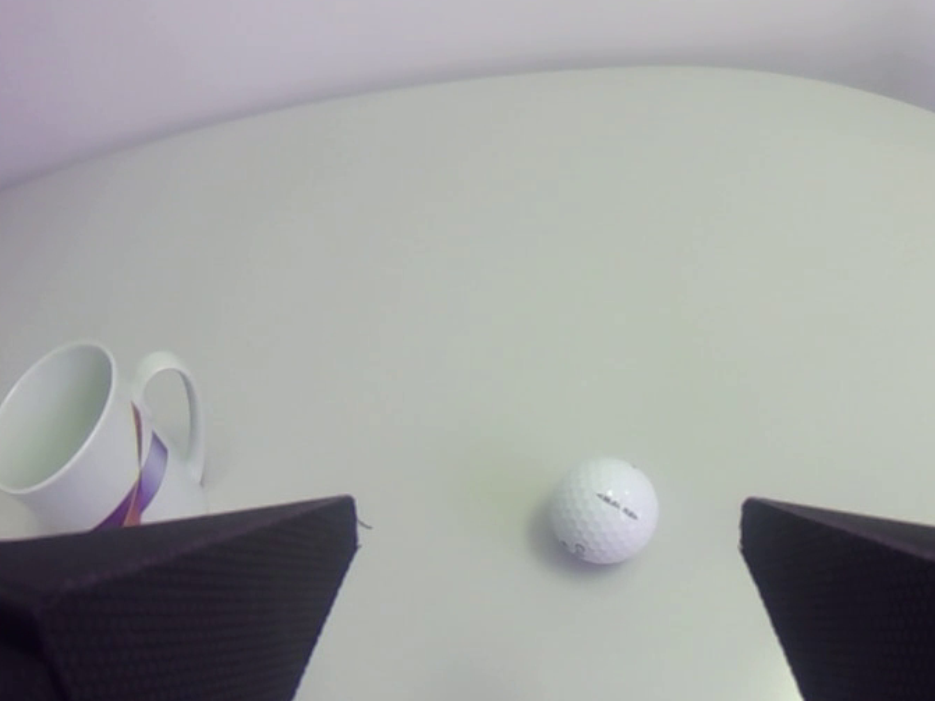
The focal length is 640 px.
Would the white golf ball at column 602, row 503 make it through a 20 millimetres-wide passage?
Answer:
No.
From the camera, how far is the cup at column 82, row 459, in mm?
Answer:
192 millimetres.
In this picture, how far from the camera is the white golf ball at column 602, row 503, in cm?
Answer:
23.9 centimetres.
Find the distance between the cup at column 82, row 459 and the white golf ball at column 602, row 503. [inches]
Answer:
8.1 inches.
